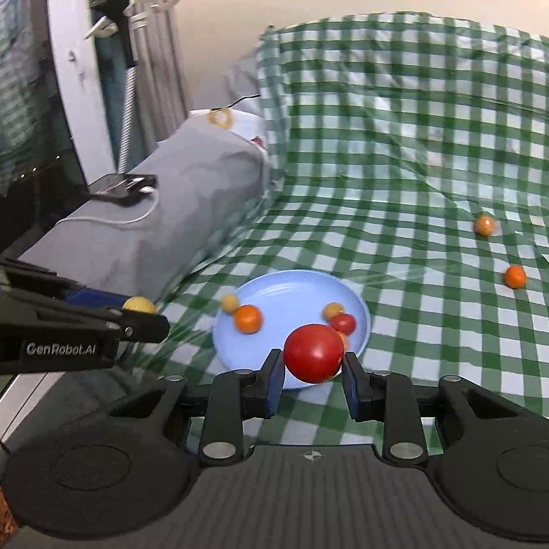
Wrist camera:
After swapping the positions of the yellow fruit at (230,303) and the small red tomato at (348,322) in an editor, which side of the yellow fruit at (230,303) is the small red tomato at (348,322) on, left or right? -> left
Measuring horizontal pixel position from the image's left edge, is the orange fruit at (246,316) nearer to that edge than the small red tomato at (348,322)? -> yes
